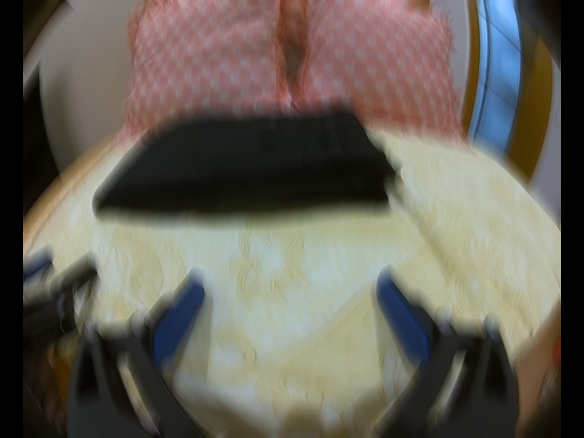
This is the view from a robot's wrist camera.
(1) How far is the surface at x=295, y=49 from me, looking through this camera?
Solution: roughly 39.4 cm
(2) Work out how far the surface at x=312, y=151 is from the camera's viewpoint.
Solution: roughly 17.1 cm
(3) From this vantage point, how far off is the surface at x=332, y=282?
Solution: roughly 11.4 cm
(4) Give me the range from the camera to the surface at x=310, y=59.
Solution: roughly 36.7 cm
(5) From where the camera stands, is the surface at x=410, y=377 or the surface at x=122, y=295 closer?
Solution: the surface at x=410, y=377
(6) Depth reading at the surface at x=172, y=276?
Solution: roughly 11.5 cm
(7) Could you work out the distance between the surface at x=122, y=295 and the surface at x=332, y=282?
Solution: roughly 13.9 cm
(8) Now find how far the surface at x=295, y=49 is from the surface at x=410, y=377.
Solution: roughly 60.2 cm
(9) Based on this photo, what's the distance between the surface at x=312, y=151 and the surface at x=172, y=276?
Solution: roughly 14.6 cm
